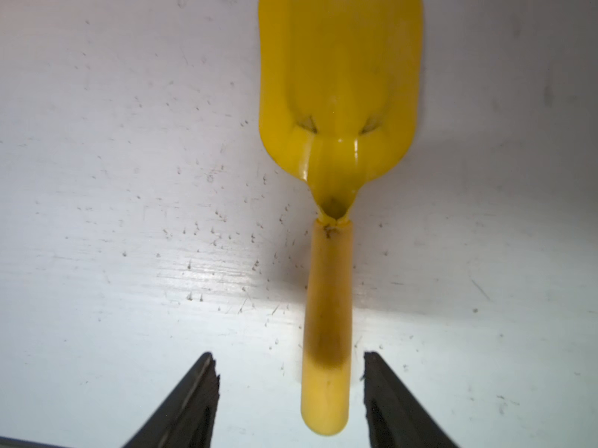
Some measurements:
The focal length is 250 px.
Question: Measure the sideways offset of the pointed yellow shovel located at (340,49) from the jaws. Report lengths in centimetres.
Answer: About 1.9 cm to the right, I think.

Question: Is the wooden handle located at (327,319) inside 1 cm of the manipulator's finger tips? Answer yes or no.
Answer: No.

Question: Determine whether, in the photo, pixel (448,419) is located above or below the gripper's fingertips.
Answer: Pixel (448,419) appears below the gripper's fingertips in the photo.

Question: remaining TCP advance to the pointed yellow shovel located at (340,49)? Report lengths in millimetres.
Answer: 48 mm forward.

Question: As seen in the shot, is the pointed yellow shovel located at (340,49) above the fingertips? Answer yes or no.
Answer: Yes.

